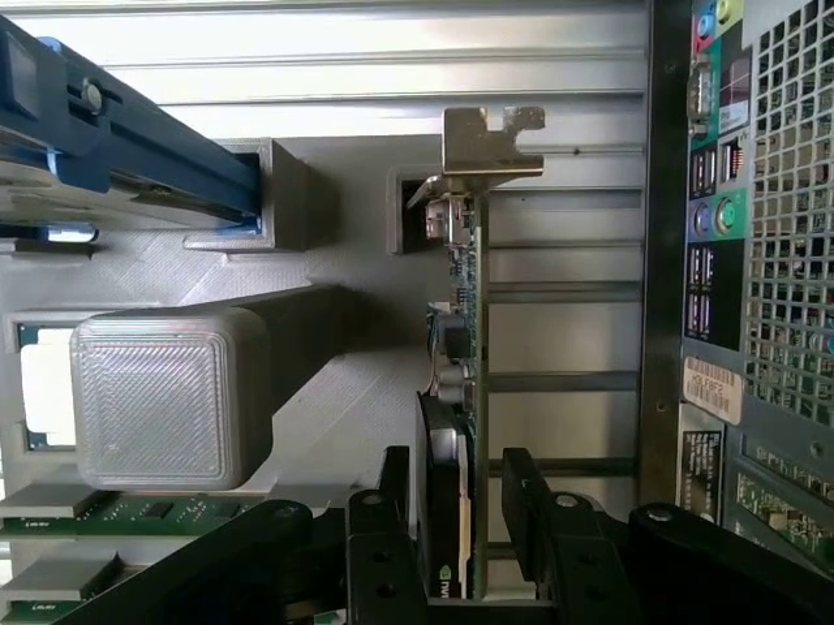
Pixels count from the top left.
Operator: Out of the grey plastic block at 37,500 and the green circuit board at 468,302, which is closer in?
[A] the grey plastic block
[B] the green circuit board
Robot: [B]
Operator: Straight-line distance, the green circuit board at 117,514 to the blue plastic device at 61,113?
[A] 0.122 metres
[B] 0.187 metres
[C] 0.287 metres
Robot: [B]
